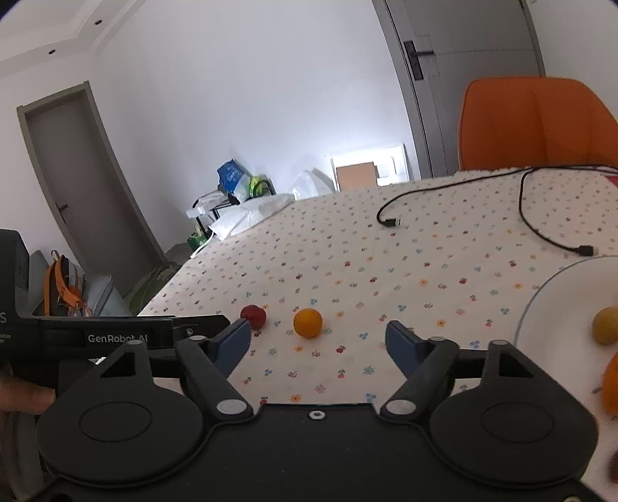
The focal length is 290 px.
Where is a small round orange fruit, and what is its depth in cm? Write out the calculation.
Location: (308, 319)
Opposite edges: (307, 308), (307, 338)
Size in the image = 338 - 308 = 30 px
Physical size ≈ 2.5 cm
Depth = focal length * physical size / size in the image = 290 * 2.5 / 30 = 24.2 cm
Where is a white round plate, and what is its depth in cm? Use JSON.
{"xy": [552, 333], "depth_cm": 13.2}
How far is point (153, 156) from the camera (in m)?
2.093
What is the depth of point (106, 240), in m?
2.100
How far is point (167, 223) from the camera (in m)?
2.494
